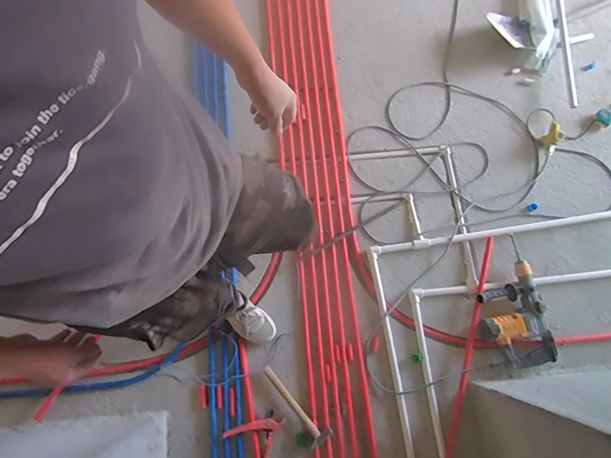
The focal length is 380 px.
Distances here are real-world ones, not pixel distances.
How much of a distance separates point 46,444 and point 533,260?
6.325 feet

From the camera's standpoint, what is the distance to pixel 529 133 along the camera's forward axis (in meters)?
1.597

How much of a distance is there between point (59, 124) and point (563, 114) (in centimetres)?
189.1

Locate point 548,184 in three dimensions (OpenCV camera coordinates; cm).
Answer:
(98.5, -18.1, 153.5)

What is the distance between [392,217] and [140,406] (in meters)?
1.158

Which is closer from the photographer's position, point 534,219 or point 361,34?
point 534,219

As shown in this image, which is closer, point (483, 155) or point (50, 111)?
point (50, 111)

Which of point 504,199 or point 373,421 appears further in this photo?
point 504,199

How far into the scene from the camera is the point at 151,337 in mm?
596

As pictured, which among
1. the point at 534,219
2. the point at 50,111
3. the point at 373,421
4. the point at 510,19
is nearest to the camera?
the point at 50,111

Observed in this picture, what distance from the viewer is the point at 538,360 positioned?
1328 mm

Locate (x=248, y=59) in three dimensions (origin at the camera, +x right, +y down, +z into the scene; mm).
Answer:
(-83, -250, 556)

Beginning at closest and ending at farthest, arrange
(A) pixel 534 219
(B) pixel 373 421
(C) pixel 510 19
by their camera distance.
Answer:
(B) pixel 373 421 → (A) pixel 534 219 → (C) pixel 510 19

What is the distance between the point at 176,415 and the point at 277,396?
359 millimetres

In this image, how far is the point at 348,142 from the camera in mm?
1583

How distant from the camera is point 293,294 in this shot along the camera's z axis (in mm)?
1437

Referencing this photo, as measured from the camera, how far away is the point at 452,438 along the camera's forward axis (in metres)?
1.300

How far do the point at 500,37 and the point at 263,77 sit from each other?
1484 millimetres

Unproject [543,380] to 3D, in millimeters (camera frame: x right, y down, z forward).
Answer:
(836, 533, 1329)

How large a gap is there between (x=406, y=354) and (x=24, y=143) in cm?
136.4

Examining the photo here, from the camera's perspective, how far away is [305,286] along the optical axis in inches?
56.43

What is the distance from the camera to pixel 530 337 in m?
1.365

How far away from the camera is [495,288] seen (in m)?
1.411
